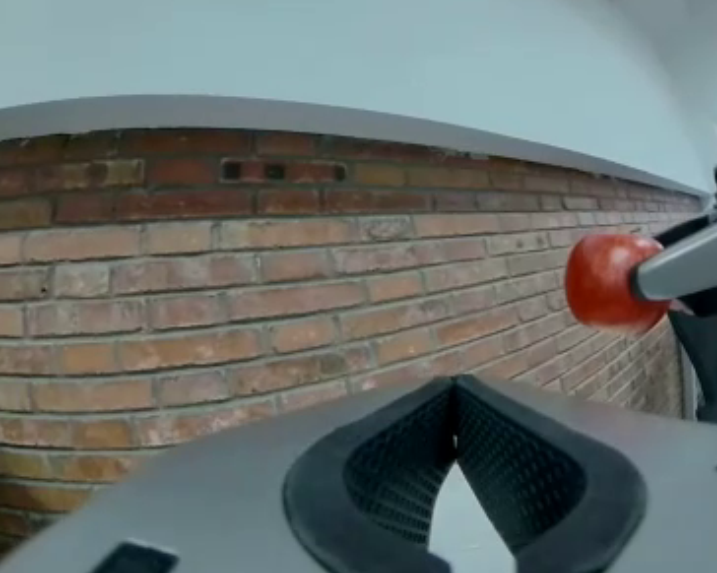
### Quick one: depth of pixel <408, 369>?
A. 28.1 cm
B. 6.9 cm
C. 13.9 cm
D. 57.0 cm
D

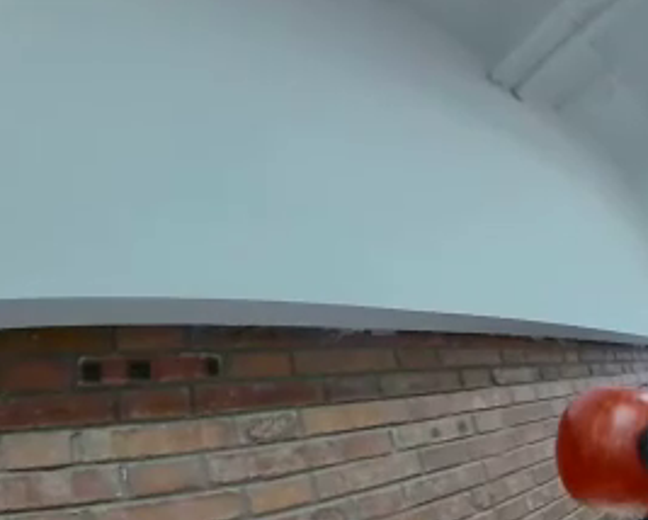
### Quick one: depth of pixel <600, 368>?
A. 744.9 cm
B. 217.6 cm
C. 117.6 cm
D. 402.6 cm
C

